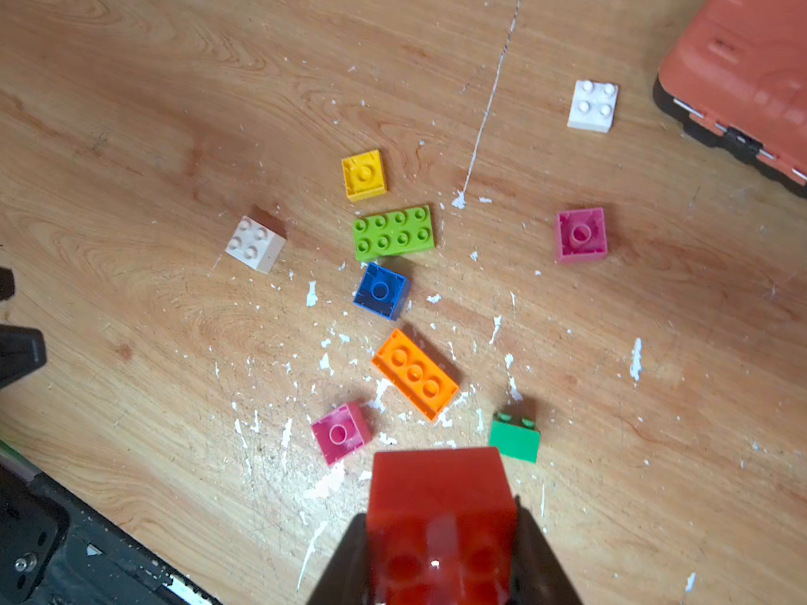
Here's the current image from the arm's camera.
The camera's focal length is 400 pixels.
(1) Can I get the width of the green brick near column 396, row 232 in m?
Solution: 0.033 metres
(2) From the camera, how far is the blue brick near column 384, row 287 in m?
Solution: 0.304 metres
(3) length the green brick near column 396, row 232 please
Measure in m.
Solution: 0.062 metres
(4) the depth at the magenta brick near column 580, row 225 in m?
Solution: 0.284 metres
